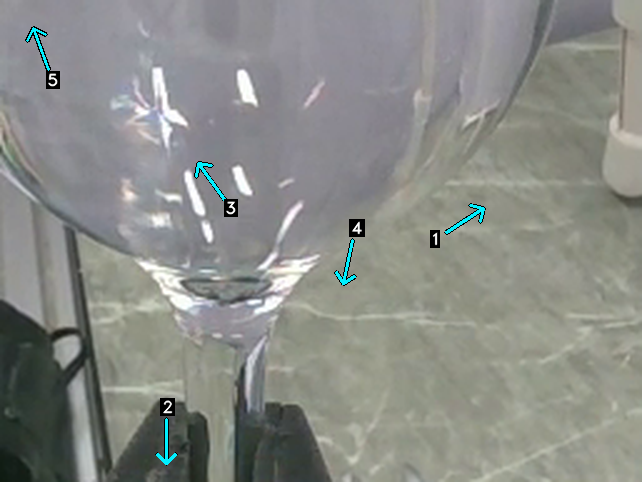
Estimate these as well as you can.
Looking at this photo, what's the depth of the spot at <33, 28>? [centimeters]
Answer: 10.0 cm
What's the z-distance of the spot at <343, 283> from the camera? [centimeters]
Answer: 61.3 cm
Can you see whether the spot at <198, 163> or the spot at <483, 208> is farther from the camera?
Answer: the spot at <483, 208>
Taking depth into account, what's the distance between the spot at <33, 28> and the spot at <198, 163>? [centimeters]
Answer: 2.0 cm
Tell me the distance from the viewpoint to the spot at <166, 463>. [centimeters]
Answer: 11.7 cm
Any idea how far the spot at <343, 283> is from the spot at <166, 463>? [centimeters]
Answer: 49.8 cm
